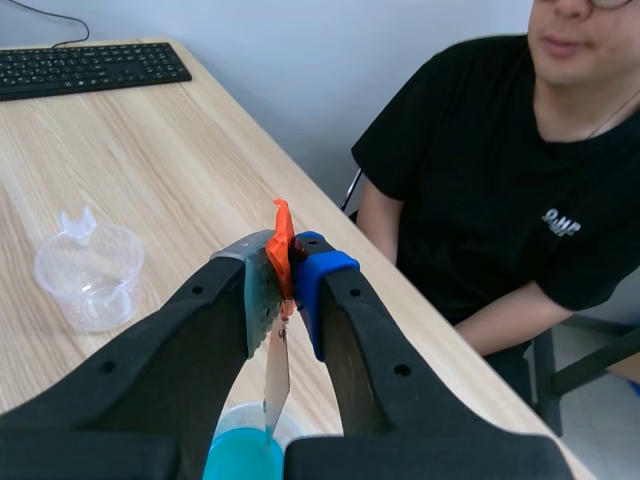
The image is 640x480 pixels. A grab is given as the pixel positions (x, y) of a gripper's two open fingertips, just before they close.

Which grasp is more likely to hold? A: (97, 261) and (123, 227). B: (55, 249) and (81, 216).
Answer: A

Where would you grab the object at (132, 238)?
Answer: [[32, 250], [90, 264]]

